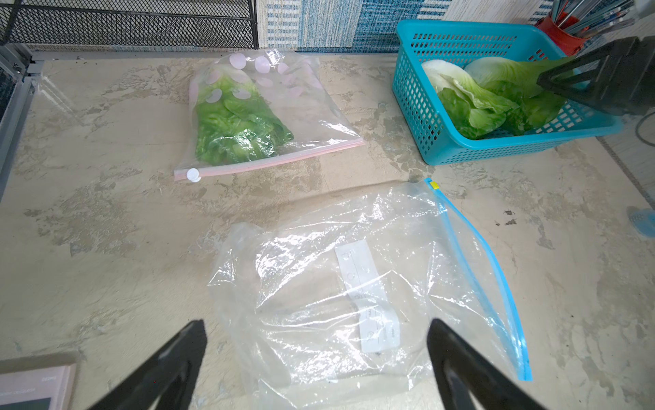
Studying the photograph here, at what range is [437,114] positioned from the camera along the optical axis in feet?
1.095

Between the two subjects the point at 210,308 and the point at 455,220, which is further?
the point at 455,220

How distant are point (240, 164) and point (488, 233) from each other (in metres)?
0.408

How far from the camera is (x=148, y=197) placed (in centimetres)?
32.0

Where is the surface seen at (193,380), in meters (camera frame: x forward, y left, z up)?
(0.084, 0.045, -0.062)

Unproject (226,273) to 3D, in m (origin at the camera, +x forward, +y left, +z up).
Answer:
(0.297, 0.117, -0.090)

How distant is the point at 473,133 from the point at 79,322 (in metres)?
0.569

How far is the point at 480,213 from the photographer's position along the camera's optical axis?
15.72 inches

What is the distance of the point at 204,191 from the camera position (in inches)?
13.24

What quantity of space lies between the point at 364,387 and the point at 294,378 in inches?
3.34

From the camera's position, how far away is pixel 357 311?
0.303 meters

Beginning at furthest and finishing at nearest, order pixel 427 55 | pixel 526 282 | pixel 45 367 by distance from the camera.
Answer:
pixel 427 55
pixel 526 282
pixel 45 367

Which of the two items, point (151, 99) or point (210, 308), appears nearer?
point (210, 308)

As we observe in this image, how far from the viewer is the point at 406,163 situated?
41.8cm

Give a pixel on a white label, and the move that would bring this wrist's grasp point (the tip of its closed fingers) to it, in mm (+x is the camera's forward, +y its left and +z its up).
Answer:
[368,295], offset (218, -70, -73)

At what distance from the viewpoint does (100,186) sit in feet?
1.037

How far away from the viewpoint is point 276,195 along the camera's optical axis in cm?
35.1

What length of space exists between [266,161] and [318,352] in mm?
231

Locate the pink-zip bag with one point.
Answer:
[313, 106]
